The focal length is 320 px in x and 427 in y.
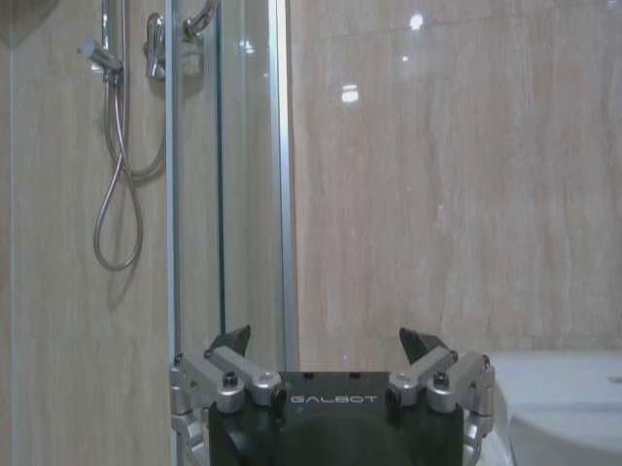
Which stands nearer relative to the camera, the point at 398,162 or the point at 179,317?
the point at 179,317

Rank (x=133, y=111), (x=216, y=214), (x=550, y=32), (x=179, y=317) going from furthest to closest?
1. (x=133, y=111)
2. (x=550, y=32)
3. (x=216, y=214)
4. (x=179, y=317)

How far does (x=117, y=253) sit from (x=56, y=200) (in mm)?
232

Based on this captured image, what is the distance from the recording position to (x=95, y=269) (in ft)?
2.960

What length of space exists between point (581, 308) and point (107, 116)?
1.271 meters

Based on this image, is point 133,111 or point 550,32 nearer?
point 550,32

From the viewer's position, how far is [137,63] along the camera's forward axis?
0.884 m

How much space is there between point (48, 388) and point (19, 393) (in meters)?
0.091

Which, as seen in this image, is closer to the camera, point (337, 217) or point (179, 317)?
point (179, 317)

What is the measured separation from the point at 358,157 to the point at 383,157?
67 millimetres

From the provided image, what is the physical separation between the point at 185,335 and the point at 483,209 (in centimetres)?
71.2

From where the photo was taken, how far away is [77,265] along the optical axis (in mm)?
912

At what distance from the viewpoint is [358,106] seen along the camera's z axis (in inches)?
32.94

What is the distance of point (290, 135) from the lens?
833 mm

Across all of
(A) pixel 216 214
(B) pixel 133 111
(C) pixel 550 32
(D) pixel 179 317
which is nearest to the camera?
(D) pixel 179 317

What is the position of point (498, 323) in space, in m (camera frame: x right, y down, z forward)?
(0.455, 0.153, 0.764)

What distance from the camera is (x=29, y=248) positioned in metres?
0.936

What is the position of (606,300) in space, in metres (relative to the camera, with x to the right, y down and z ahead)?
(0.690, 0.105, 0.728)

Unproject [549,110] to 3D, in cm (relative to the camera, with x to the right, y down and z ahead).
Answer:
(59.5, -24.4, 77.8)

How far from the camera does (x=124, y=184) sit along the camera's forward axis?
88.4 centimetres

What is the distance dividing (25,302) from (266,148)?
81.3cm

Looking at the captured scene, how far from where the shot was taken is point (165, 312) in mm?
875

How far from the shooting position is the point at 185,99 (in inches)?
16.90
